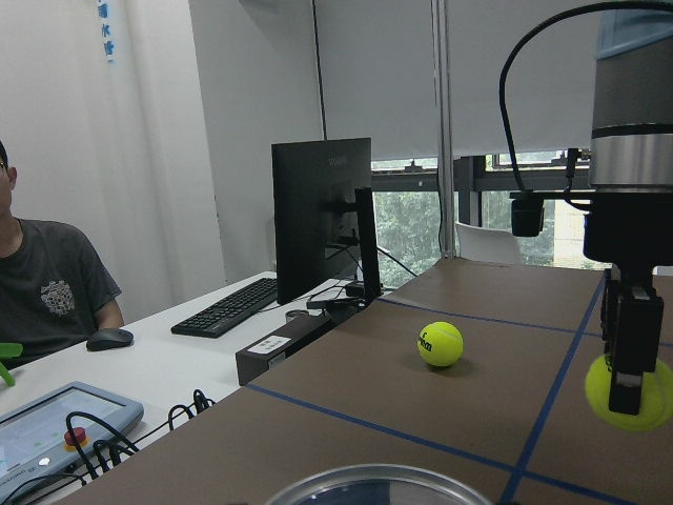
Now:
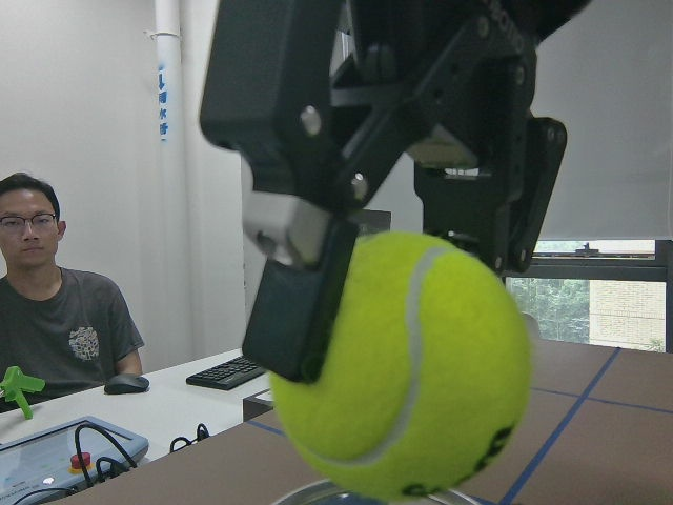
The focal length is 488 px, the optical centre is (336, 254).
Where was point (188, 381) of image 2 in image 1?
[173, 330]
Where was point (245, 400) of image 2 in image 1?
[238, 354]
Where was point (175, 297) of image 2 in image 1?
[145, 232]
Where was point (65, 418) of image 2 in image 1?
[51, 384]
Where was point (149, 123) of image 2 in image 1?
[92, 42]
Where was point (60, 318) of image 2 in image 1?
[27, 274]
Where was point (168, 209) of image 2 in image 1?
[126, 140]
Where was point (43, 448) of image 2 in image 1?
[33, 423]
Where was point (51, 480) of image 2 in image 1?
[46, 460]
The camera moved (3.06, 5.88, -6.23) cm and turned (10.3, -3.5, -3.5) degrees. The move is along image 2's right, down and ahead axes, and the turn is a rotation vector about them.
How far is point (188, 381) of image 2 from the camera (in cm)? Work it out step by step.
In image 1: (173, 330)
Lens distortion: small
Corrected for the turn = (173, 330) rotated by (-10.3, 3.5, 3.5) degrees = (192, 411)
Disparity in y = 411 - 381 = 30 px
Pixels from centre = 411 - 254 = 157 px
Depth = (focal length · move down - pixels from centre · move ahead) / disparity = (488 · 5.88 - 157 · (-6.23)) / 30 = (2869.44 - (-978.11)) / 30 = 3847.55 / 30 = 128.3 cm
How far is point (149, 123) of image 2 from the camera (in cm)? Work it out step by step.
In image 1: (92, 42)
Lens distortion: small
Corrected for the turn = (92, 42) rotated by (-10.3, 3.5, 3.5) degrees = (151, 132)
Disparity in y = 132 - 123 = 9 px, too small to triangulate
Estimated depth ≈ 257.2 cm
